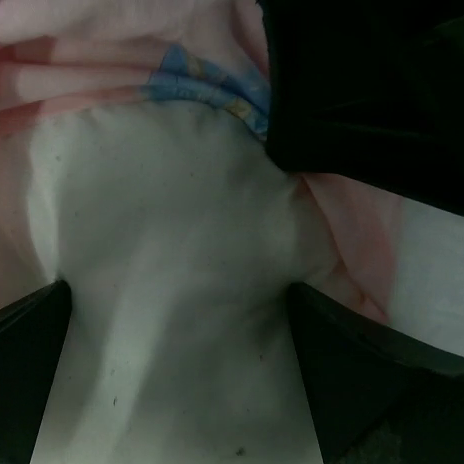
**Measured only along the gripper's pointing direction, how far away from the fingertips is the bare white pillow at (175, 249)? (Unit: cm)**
0.5 cm

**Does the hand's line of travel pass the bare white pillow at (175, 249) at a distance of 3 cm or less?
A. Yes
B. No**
A

